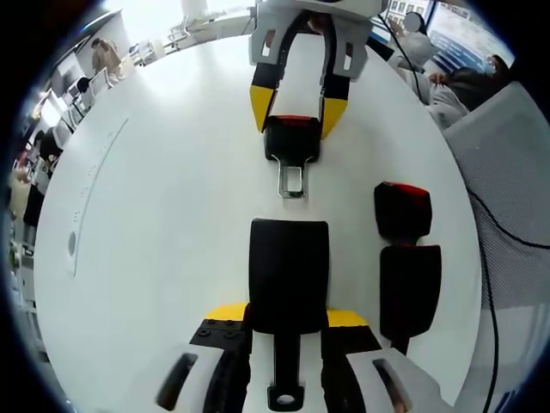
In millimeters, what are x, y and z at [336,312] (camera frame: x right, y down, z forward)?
(31, 54, 92)

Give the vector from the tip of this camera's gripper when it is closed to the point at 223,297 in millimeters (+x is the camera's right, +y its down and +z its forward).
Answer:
(-48, -1, 6)

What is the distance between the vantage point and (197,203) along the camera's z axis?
14.3 centimetres

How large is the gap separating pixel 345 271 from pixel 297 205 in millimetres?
65

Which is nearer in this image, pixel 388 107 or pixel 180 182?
pixel 180 182

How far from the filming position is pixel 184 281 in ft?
0.399

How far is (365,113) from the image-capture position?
189 mm

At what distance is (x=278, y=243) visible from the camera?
11.0cm

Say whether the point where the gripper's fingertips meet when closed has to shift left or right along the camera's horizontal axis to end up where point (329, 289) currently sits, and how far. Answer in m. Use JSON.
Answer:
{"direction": "right", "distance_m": 0.031}

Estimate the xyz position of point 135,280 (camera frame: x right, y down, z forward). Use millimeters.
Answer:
(-133, 55, 116)

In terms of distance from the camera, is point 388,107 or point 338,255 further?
point 388,107

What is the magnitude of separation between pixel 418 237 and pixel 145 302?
239mm

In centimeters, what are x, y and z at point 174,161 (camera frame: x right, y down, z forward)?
(-11.3, -6.0, 15.7)

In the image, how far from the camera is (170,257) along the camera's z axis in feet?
0.417

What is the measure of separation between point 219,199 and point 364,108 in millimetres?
213

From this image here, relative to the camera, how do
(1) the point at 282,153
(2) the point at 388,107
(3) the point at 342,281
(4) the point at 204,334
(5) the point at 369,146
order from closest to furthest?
(4) the point at 204,334, (3) the point at 342,281, (1) the point at 282,153, (5) the point at 369,146, (2) the point at 388,107

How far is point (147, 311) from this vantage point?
108 millimetres

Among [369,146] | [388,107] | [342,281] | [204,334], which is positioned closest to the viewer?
[204,334]

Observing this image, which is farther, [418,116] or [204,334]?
[418,116]

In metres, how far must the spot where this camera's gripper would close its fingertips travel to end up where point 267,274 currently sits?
0.036

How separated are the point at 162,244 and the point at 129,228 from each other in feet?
0.169

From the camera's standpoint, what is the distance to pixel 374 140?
0.173 meters

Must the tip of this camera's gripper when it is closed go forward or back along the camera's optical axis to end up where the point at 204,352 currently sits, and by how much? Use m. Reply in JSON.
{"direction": "back", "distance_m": 0.064}

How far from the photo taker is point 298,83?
0.204 m

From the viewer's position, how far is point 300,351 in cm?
10.9

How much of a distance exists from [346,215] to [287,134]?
0.086 metres
